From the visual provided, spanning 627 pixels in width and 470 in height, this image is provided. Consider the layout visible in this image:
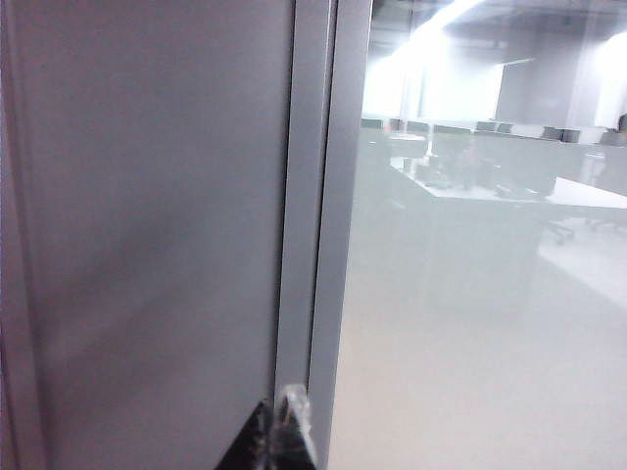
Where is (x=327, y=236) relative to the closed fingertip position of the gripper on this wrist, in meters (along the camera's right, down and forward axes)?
(0.016, -0.035, 0.273)

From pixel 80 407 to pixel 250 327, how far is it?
16.7 cm

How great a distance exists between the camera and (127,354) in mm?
387

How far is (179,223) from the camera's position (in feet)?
1.189

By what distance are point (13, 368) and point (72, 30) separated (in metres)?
0.278

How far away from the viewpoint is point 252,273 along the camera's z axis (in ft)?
1.236

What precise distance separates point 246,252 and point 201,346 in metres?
0.095

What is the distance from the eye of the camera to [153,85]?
1.100 feet

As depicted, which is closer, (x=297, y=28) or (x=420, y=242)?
(x=297, y=28)

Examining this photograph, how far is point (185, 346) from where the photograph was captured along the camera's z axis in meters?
0.389

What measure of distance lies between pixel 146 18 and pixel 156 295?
8.44 inches

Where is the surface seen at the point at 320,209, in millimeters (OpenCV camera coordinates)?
(1, -20, 366)

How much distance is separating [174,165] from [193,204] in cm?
3.3

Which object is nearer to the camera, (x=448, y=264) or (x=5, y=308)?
(x=5, y=308)

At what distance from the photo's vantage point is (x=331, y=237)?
369 millimetres

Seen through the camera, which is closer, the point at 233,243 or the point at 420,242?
the point at 233,243

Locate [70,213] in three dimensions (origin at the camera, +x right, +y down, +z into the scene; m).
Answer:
(-0.196, -0.015, 0.353)

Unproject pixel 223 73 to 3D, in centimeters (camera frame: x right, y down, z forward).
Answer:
(-7.2, -12.0, 33.6)

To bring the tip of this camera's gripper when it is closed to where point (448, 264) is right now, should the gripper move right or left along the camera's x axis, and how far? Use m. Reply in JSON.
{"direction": "right", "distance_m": 0.174}

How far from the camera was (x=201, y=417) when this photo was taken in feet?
1.338

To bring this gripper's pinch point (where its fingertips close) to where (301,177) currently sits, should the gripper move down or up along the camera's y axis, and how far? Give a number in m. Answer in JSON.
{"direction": "up", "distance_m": 0.082}

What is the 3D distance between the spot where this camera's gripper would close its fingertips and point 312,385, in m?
0.320

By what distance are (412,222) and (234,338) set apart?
0.902ft

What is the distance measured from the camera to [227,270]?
0.375 metres

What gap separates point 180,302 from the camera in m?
0.379
